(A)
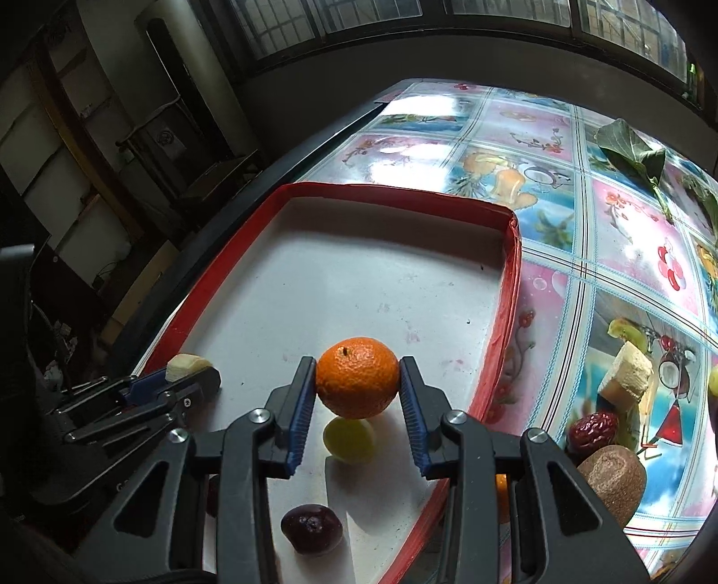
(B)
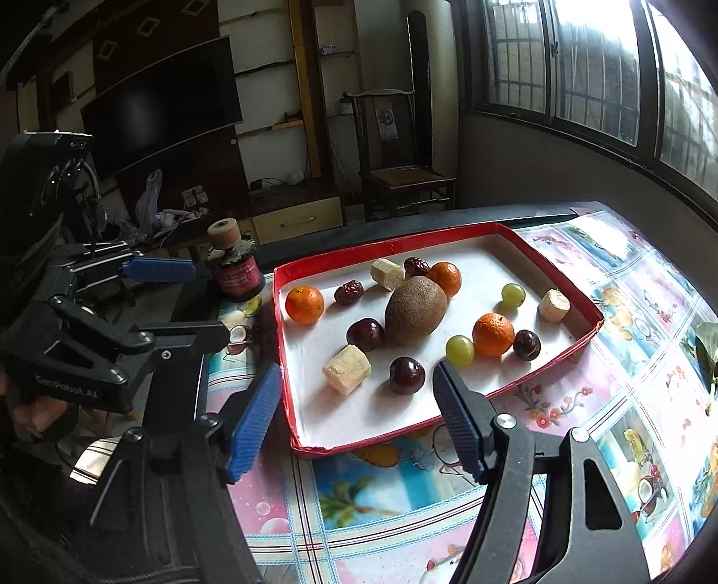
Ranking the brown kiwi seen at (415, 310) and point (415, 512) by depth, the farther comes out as the brown kiwi seen at (415, 310).
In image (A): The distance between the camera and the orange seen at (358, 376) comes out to 0.100 metres.
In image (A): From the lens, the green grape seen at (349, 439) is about 0.108 metres away.
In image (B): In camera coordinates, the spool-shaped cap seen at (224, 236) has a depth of 0.244 metres.
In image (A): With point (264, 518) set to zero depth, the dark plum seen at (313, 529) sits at 0.041 metres.
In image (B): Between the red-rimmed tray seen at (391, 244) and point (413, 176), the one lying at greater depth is point (413, 176).
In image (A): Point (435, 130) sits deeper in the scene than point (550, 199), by 0.106 metres.
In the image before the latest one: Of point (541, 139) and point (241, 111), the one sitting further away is point (241, 111).
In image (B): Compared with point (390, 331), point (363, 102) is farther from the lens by 1.067 metres.
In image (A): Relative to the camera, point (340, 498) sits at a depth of 0.108 metres.
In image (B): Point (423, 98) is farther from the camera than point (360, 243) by 1.012 metres.
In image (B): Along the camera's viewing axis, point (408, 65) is 1.252 metres out.
